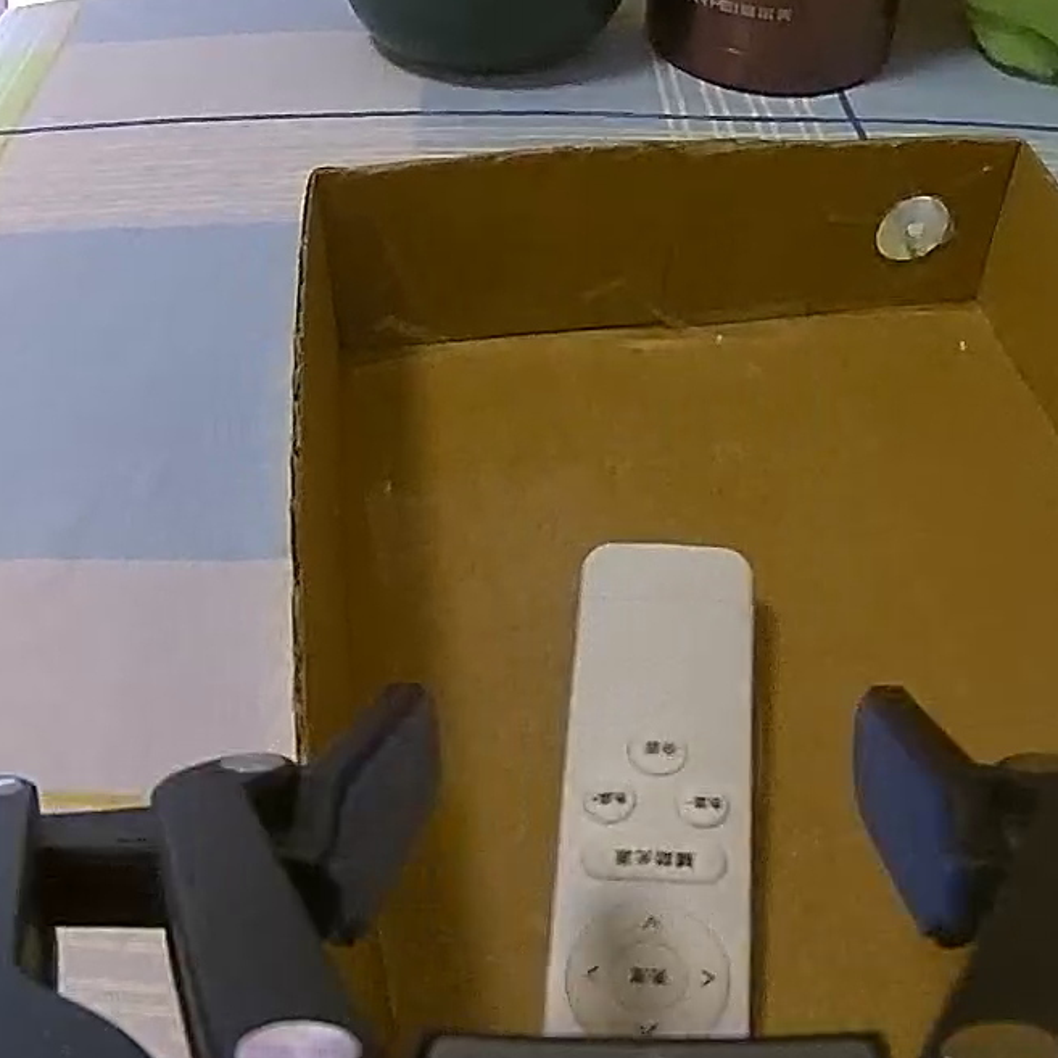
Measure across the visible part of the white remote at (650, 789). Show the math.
True span ≈ 3.9 cm
Opposite edges: (563, 789), (751, 791)
Span in the image = √((751 - 563)² + (791 - 789)²) = 188 px
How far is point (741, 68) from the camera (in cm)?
48.2
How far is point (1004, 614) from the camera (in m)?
0.30
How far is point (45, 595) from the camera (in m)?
0.28
